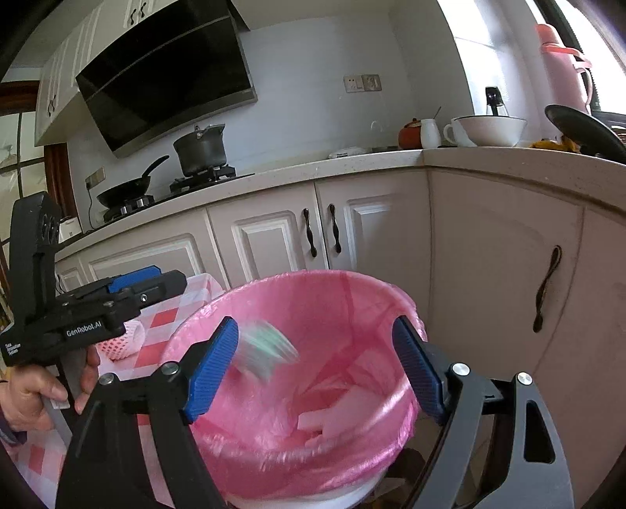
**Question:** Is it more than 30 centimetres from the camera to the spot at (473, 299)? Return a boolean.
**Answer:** True

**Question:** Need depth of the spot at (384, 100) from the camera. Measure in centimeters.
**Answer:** 94.7

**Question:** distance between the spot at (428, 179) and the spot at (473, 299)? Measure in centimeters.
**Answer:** 32.0

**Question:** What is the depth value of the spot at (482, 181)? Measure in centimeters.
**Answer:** 32.4

